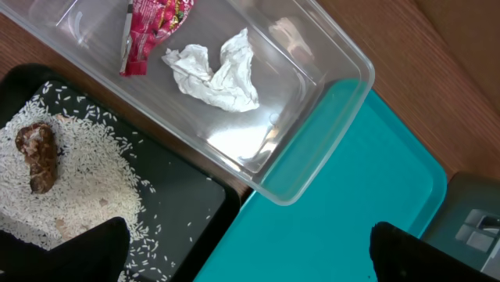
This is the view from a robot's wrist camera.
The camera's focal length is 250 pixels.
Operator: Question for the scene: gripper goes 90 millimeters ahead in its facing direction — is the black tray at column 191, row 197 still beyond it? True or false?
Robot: True.
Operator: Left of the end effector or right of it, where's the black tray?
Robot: left
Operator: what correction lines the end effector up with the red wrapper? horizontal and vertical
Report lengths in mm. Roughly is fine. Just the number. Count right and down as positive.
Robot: (-101, -75)
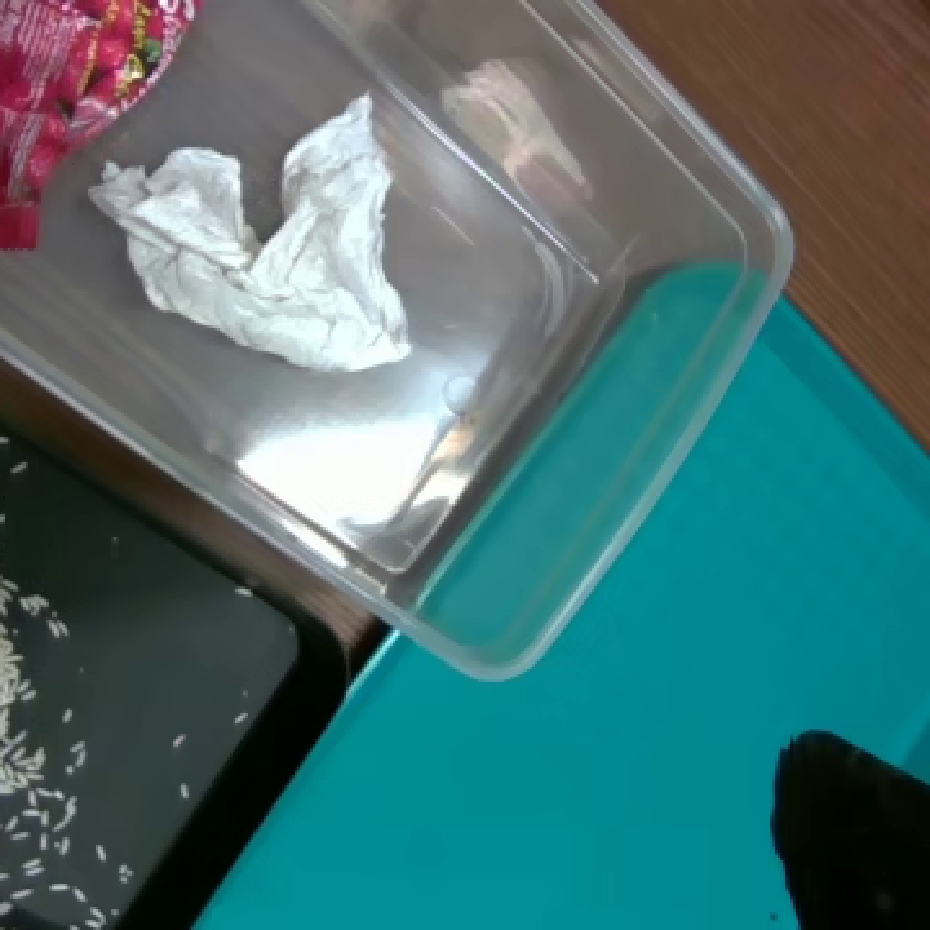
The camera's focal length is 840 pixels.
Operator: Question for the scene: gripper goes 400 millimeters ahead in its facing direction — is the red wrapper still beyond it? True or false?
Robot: False.
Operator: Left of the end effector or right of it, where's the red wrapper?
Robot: left
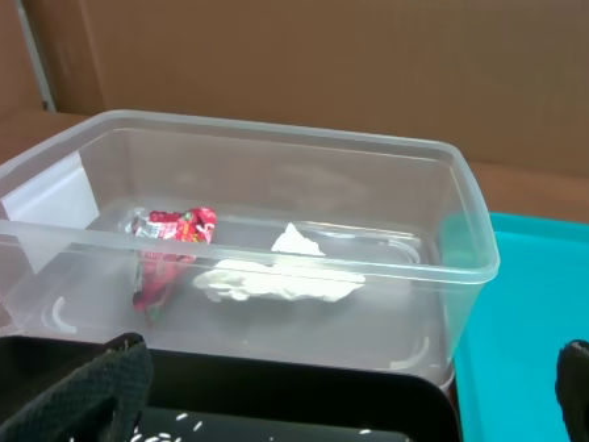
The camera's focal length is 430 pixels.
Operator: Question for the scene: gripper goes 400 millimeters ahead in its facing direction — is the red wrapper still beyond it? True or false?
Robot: False.
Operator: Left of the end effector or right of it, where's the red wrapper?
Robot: left
